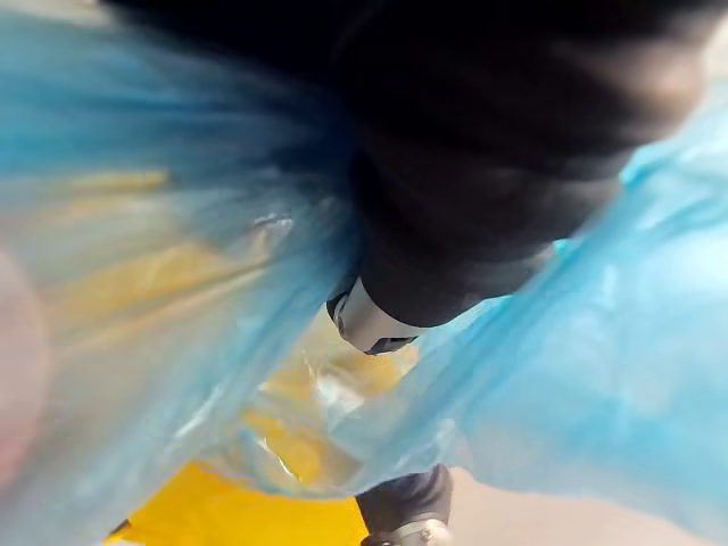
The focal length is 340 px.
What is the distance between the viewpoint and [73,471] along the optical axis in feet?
0.471

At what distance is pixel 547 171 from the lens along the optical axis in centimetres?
7.4

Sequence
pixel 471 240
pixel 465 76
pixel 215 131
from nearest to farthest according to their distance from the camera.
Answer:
pixel 465 76 < pixel 471 240 < pixel 215 131

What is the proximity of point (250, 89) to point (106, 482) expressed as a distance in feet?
0.574

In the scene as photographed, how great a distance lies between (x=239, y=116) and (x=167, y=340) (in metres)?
0.095

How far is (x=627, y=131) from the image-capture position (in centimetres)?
6.3

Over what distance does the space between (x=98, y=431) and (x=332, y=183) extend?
142mm

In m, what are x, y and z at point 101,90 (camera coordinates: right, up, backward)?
(-0.084, 0.061, -0.107)

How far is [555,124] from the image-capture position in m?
0.064

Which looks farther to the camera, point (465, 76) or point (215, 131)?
point (215, 131)

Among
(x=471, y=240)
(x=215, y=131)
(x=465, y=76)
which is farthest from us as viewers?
(x=215, y=131)

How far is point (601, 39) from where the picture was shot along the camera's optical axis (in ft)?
0.171

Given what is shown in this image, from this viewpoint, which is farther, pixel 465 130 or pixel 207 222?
pixel 207 222

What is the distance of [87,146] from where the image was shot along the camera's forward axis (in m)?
0.116

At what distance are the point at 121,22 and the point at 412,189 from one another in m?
0.094

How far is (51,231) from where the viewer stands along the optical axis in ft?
0.399

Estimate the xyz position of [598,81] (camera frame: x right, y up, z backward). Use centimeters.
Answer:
(3.7, 3.4, -5.7)

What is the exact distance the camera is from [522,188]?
3.04 inches

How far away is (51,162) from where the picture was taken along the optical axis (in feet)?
0.374

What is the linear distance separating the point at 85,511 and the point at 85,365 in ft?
0.231

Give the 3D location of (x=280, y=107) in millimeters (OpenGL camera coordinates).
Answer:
(-32, 61, -118)

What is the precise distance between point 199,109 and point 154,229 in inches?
1.94

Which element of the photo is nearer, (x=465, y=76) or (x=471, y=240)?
(x=465, y=76)
